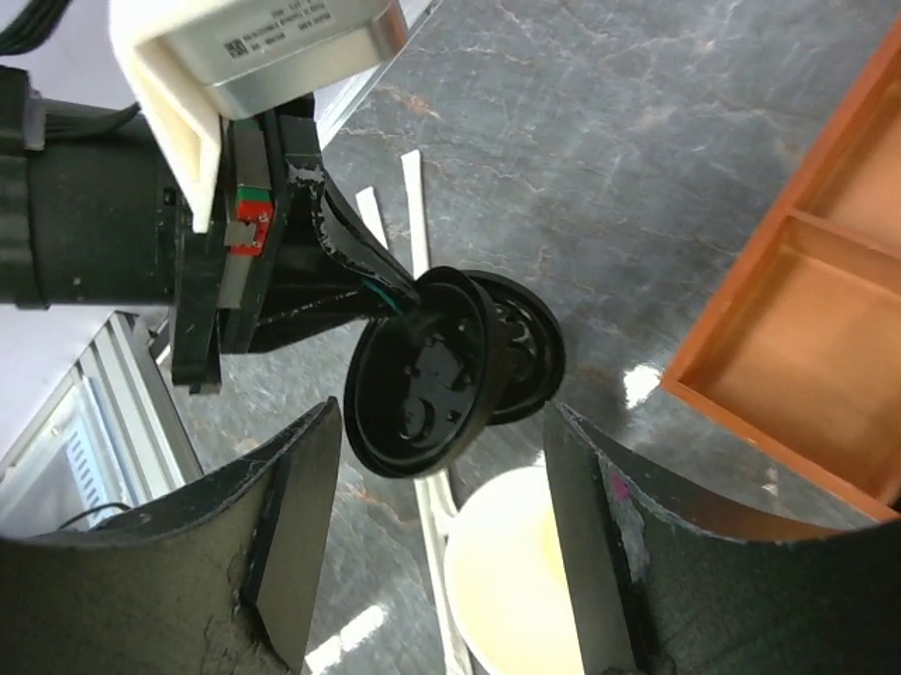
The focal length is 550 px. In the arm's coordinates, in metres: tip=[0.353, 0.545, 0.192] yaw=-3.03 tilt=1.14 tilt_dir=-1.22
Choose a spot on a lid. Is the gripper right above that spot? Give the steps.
Lid: pixel (427, 376)
Going straight down, the gripper lands at: (591, 435)
Offset right in the image: about -0.051 m
Offset up in the image: about 0.025 m
Image right, in the arm's axes = (cos(yaw), sin(yaw)) = (cos(-3.03), sin(-3.03)) = (-0.994, -0.111)
Image up, in the arm's axes = (-sin(yaw), cos(yaw)) = (0.111, -0.994)
Move = offset right * image right + offset up * image up = -0.051 * (-0.994, -0.111) + 0.025 * (0.111, -0.994) = (0.053, -0.019) m
Goal = tip + move = (0.353, 0.545) + (0.053, -0.019) = (0.406, 0.526) m
Length of the move = sqrt(0.053^2 + (-0.019)^2) = 0.056 m
Lined up (within 0.02 m)? 0.056 >= 0.02, so no
